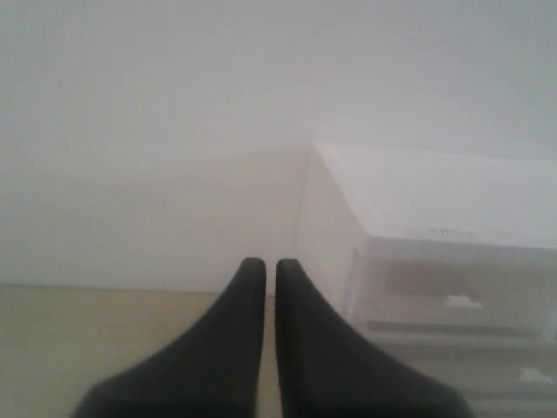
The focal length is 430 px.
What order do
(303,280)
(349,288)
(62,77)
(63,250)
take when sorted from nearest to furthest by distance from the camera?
1. (303,280)
2. (349,288)
3. (62,77)
4. (63,250)

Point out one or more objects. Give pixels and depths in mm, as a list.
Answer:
- cabinet (435, 210): 373 mm

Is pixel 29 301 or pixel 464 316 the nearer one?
pixel 464 316

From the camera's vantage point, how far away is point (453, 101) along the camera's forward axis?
526mm

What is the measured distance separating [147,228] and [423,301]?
356 millimetres

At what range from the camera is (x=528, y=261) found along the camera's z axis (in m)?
0.335

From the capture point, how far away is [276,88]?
1.655 ft

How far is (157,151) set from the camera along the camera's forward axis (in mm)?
524

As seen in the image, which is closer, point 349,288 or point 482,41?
point 349,288

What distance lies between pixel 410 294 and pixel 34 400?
384mm

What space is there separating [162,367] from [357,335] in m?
0.033

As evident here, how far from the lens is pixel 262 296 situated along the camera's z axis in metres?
0.091

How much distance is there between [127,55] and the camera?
1.580ft

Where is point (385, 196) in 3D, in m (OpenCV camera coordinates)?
(0.099, 0.006, 0.393)

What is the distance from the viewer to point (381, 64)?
19.77 inches

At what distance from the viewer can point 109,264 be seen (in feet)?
1.885

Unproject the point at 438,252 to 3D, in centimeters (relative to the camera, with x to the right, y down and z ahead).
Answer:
(12.0, 4.7, 32.1)

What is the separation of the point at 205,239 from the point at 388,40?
334 millimetres
